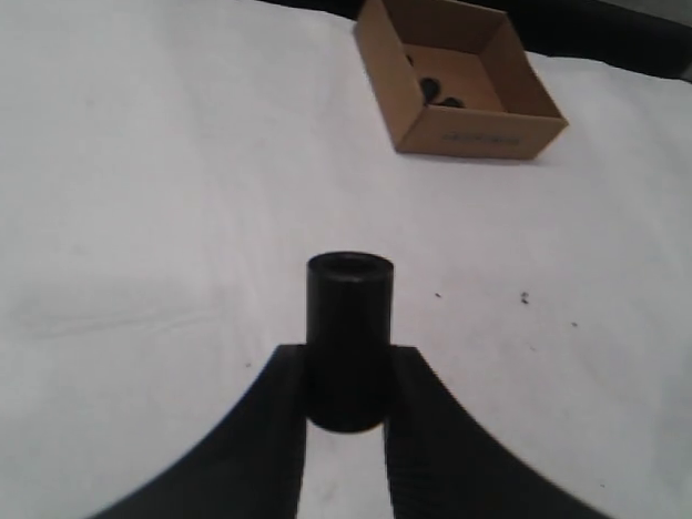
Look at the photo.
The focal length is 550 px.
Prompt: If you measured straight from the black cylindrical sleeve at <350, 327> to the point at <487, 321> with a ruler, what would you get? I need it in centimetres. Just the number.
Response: 28.4

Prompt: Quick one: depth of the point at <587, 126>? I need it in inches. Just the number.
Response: 22.3

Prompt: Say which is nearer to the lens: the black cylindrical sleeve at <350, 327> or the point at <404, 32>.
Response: black cylindrical sleeve at <350, 327>

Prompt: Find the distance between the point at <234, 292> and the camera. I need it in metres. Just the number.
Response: 0.312

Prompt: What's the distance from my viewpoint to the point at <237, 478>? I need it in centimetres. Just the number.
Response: 7.0

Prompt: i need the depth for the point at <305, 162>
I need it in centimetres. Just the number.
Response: 38.6

